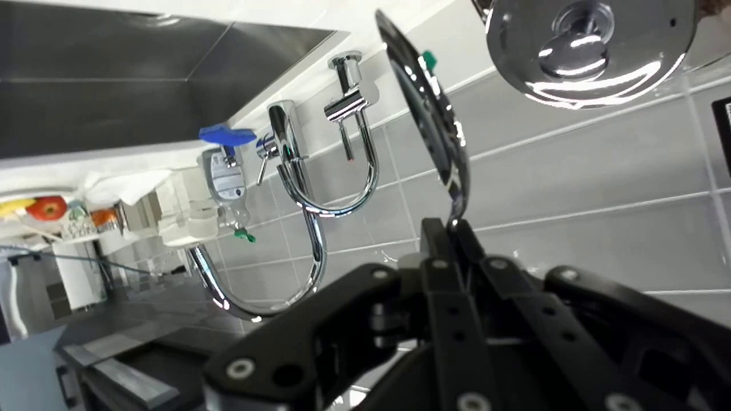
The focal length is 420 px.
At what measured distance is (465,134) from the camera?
1.953ft

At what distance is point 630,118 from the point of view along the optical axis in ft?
1.478

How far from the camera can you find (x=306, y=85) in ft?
2.357

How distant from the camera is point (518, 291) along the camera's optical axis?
10.9cm

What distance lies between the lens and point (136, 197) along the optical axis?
1.288 meters

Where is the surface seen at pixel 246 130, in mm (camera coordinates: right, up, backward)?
(-263, 165, -900)

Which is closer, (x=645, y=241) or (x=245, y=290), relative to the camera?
(x=645, y=241)

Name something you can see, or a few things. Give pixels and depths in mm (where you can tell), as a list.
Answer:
- pot lid (591, 63): 284 mm
- metal spoon (432, 115)

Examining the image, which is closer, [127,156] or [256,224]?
[127,156]

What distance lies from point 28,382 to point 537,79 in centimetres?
328.9

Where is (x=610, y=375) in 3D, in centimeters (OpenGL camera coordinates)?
(4.3, -3.0, -7.5)

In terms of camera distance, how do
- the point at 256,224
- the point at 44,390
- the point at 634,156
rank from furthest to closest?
the point at 44,390 → the point at 256,224 → the point at 634,156

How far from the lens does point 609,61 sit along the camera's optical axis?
284 mm

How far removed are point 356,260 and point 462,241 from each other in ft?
2.264

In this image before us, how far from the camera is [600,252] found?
1.649 feet

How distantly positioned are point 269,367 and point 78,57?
894 mm

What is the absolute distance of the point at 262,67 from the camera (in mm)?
747

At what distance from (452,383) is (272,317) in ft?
2.260
